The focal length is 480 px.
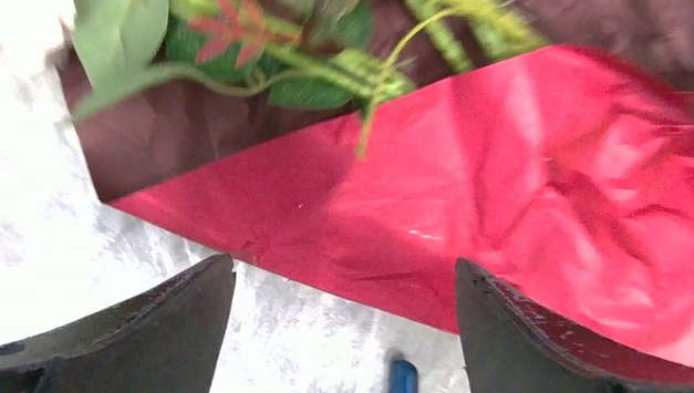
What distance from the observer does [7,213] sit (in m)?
0.187

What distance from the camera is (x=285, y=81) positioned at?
0.201 meters

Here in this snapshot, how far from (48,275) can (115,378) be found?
138mm

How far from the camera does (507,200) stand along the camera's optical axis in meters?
0.221

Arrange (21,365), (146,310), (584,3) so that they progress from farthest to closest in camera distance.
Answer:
(584,3) → (146,310) → (21,365)

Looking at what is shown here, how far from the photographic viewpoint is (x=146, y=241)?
203 millimetres

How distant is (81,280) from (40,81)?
8.0cm

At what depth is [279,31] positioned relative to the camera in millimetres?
196

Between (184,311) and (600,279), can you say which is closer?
(184,311)

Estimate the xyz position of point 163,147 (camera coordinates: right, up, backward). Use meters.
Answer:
(-0.075, 0.020, -0.198)

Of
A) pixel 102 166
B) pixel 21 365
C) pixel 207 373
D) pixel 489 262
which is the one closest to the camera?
pixel 21 365

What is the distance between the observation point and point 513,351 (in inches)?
3.57

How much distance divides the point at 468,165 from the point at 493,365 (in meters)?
0.130

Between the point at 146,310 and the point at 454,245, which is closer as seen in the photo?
the point at 146,310

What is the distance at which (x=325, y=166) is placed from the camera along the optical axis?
215 millimetres

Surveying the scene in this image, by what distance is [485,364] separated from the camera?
0.364ft

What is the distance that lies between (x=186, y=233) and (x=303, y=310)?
0.066 m

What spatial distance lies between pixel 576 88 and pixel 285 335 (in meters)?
0.176

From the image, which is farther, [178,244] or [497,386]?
[178,244]

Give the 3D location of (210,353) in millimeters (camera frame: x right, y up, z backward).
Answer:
(-37, -43, -130)

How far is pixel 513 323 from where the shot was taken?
3.59 inches

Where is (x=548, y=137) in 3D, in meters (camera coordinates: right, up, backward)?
(0.093, 0.027, -0.217)

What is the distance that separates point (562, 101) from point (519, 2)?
6.4 cm
